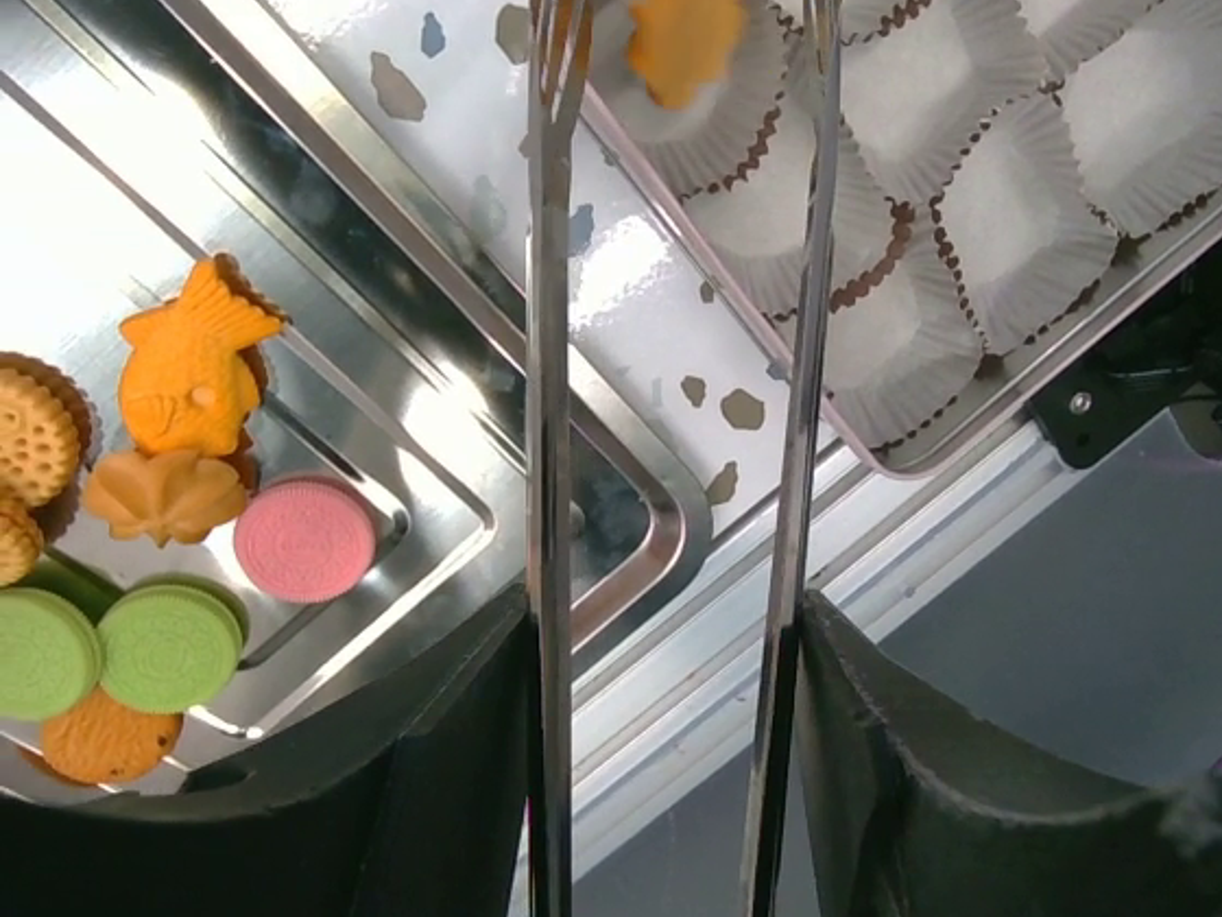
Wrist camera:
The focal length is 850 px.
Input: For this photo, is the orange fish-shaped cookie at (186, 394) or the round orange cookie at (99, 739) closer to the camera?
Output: the orange fish-shaped cookie
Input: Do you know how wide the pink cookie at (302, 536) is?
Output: 4.4 centimeters
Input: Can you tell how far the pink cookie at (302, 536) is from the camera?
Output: 28.4 centimeters
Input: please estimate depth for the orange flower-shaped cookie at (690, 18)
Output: 23.3 centimeters
